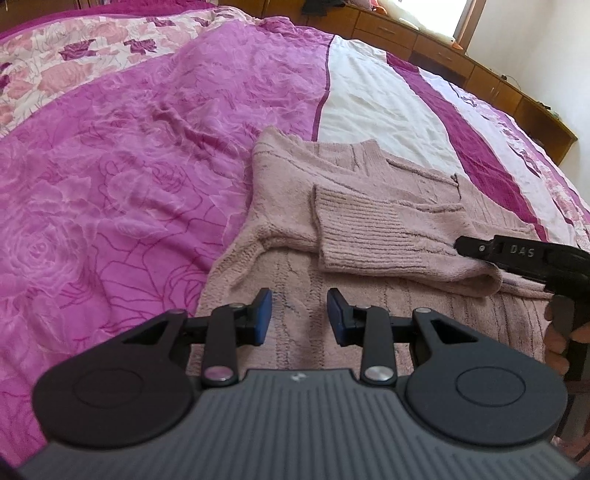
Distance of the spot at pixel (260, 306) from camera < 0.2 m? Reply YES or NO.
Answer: YES
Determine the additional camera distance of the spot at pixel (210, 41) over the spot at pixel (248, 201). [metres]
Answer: 0.279 m
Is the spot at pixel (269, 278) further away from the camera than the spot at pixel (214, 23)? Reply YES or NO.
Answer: NO
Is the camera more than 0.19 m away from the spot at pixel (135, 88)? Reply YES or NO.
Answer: YES
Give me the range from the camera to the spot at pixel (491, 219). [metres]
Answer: 0.345 m
